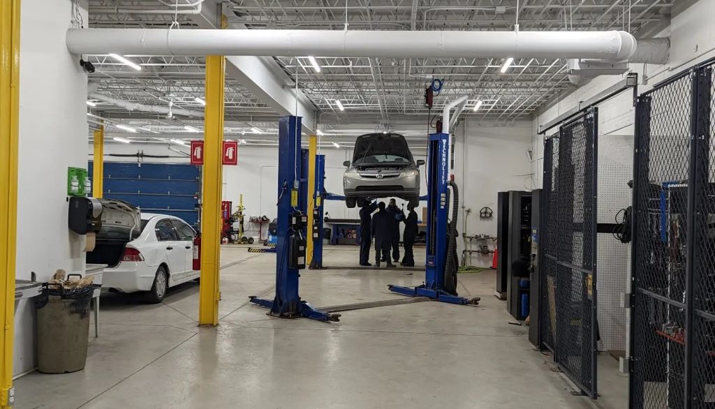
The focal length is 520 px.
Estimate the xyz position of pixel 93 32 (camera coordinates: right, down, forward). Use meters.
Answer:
(-2.83, -1.84, 5.53)

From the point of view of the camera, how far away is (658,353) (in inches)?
147

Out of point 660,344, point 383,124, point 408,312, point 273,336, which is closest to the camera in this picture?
point 660,344

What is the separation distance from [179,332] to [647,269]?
5.32 meters

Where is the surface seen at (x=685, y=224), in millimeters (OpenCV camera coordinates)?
(2092, 127, 3293)

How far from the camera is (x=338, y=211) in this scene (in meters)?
23.1

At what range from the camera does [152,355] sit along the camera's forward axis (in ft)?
18.2

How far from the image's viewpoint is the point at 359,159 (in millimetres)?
11422

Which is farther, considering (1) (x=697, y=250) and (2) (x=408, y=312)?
(2) (x=408, y=312)

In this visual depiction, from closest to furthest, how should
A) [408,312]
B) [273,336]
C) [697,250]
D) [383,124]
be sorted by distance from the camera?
[697,250], [273,336], [408,312], [383,124]

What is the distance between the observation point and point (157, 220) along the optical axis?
8430mm

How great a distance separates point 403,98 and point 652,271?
1121 centimetres

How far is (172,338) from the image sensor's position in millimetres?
6266

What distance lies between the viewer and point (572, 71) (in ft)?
19.9

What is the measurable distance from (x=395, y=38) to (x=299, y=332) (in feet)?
12.5

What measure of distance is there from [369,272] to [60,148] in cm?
869

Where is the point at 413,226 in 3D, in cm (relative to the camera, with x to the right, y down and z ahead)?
(150, 59, 1394)

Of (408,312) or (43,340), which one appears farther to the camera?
(408,312)

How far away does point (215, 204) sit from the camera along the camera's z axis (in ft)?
22.2

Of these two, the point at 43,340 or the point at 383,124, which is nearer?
the point at 43,340

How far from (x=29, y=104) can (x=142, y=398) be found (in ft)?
9.62

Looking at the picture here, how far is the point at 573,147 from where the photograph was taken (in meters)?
5.02

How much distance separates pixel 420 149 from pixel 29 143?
17366 mm
